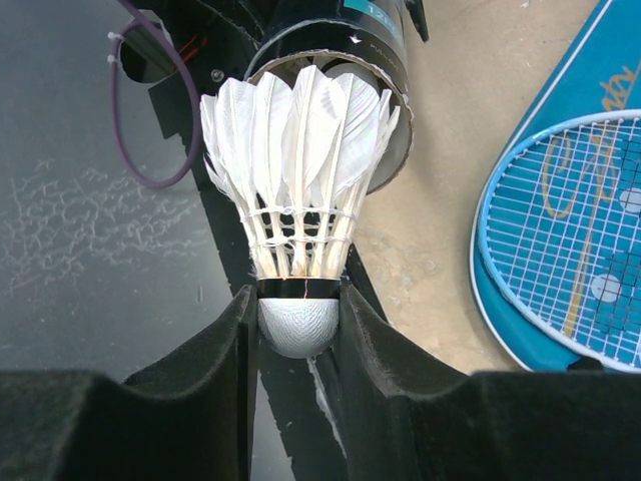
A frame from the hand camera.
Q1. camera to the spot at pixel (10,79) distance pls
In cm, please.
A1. 53.4

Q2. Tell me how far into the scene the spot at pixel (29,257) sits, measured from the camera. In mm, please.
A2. 485

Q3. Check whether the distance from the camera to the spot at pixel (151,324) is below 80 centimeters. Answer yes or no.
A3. yes

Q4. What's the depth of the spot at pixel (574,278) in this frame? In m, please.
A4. 0.334

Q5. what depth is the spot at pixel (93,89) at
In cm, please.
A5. 49.6

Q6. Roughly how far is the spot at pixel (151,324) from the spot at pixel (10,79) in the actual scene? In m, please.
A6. 0.378

